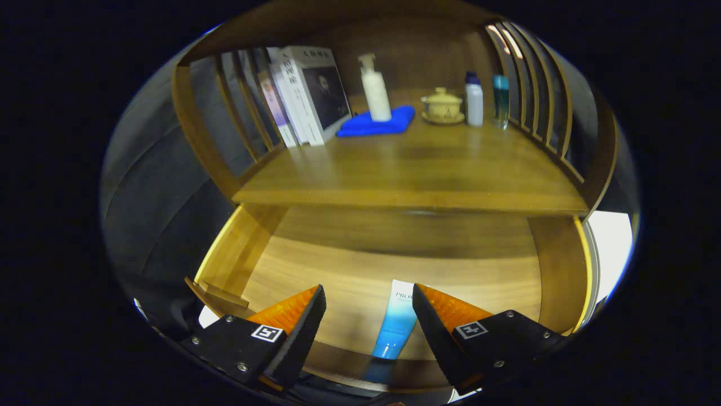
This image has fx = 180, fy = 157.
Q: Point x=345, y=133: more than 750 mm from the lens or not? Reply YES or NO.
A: NO.
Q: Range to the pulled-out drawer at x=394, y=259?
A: 25.1 cm.
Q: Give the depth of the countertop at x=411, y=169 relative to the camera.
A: 21.3 cm.
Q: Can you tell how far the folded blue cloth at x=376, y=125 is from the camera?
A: 30.8 cm.
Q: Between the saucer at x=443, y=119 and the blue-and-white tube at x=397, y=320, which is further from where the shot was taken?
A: The saucer.
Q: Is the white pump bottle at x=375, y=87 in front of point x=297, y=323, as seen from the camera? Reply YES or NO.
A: NO.
